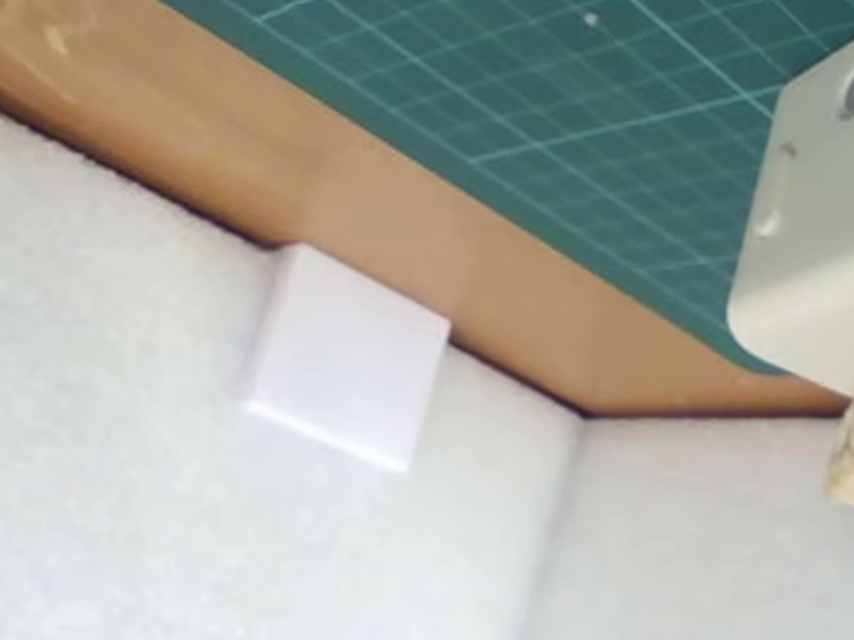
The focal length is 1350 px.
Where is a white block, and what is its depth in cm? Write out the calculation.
Pixel: (352, 341)
Endpoints: (261, 321), (430, 393)
Apparent span = √((430 − 261)² + (393 − 321)²) = 184 px
True span ≈ 7.8 cm
Distance from the camera = focal length × true span ÷ apparent span = 1350 × 7.8 ÷ 184 = 57.2 cm
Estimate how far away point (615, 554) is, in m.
0.60
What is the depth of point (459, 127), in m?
0.39
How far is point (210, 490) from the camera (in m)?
0.51
